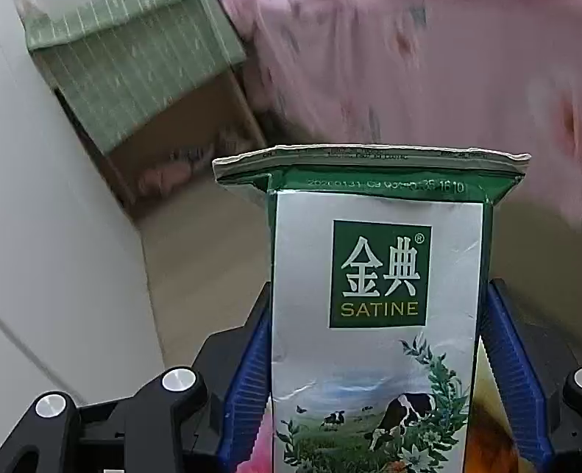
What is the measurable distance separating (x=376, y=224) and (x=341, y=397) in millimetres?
42

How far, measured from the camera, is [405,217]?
10.6 centimetres

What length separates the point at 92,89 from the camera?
4.329ft

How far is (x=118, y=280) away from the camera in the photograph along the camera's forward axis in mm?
1110

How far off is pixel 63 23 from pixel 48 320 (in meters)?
1.011

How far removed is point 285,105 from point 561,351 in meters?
1.392

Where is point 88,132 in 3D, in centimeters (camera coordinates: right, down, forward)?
(-67.7, -31.2, 136.7)

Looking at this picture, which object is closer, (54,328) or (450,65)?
(450,65)

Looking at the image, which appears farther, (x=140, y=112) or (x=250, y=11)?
(x=140, y=112)

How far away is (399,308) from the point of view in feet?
0.344

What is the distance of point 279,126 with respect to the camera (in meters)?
1.664

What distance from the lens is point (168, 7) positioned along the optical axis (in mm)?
1270

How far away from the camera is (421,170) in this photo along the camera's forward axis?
10.6 centimetres

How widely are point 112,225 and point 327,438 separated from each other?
1.342m

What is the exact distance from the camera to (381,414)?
103mm

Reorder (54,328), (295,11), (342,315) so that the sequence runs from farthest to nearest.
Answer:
(295,11), (54,328), (342,315)

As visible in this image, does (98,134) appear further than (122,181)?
No

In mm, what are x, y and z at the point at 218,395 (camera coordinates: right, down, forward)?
(-15, 31, 86)

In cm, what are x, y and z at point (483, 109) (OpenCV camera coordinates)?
(24.5, -16.2, 53.0)

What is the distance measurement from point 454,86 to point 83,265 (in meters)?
0.812

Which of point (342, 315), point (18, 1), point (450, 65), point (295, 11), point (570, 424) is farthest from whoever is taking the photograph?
point (18, 1)

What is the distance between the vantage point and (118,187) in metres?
1.738

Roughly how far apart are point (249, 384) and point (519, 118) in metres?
0.498
